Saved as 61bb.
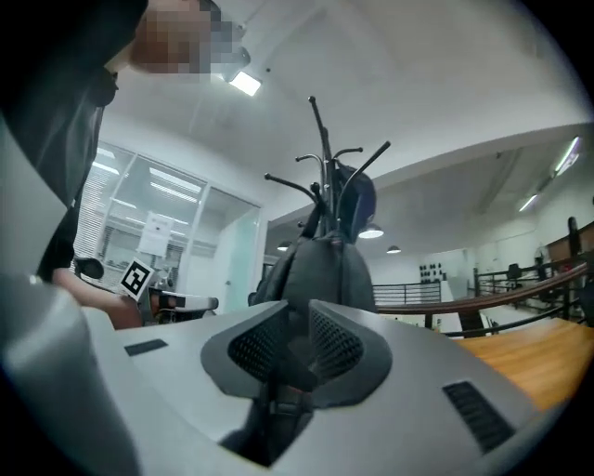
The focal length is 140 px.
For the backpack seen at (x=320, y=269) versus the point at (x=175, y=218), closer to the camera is the backpack seen at (x=320, y=269).
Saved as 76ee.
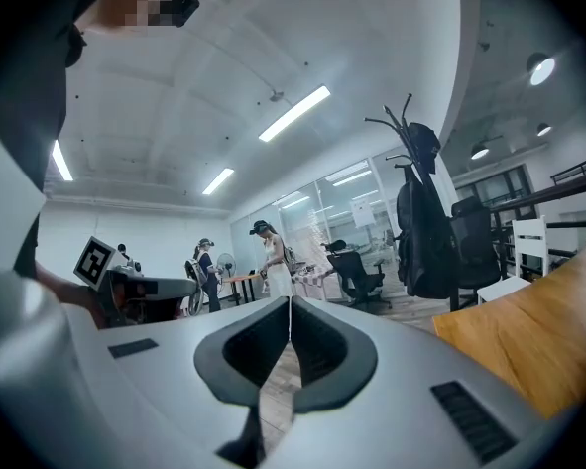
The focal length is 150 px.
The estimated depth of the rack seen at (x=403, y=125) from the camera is 0.54 m.
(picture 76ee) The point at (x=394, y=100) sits 1.65 m from the camera.
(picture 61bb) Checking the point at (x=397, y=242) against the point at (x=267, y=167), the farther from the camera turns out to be the point at (x=397, y=242).
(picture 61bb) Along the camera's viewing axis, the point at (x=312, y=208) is 1.90 m out.
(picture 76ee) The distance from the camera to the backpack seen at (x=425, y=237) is 0.45 m.
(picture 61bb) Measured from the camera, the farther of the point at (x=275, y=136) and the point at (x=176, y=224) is the point at (x=275, y=136).
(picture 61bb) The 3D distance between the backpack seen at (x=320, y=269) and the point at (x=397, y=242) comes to 5.99 m.
